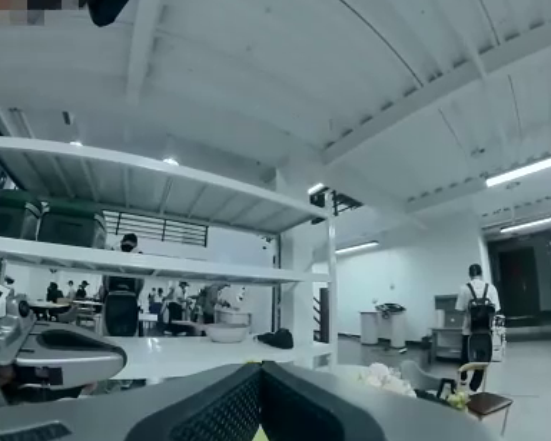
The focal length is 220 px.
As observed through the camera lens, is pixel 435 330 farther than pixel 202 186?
Yes

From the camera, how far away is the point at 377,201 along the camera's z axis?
2.967 m

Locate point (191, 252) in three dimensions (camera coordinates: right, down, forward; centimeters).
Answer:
(-267.5, 97.7, 647.9)

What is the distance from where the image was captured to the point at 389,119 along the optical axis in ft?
5.712

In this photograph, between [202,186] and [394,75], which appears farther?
[394,75]

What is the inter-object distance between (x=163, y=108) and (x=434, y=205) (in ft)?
12.161

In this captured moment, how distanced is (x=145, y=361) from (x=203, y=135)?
1.729 metres

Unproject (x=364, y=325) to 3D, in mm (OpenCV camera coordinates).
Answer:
(2022, 2281, 4288)

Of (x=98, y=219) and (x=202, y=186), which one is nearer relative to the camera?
(x=98, y=219)

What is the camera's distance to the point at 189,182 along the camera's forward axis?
1.043 meters

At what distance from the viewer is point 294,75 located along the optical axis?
1.551m

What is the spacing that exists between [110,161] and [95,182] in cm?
33.6

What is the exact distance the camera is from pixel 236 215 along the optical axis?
147.0 cm

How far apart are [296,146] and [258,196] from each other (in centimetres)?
127.8

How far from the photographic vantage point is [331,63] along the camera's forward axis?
1.445 meters

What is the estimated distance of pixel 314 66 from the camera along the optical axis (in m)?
1.476

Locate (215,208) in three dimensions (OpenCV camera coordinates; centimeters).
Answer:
(-38.2, -8.3, 135.8)

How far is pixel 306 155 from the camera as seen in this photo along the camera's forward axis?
2.246 meters

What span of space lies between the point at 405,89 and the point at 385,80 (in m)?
0.206

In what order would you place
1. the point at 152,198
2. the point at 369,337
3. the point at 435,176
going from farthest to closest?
the point at 369,337
the point at 435,176
the point at 152,198

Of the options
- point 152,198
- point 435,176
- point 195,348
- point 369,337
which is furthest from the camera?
point 369,337

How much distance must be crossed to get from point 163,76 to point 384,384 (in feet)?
7.047

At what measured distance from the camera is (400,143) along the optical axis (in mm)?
2189
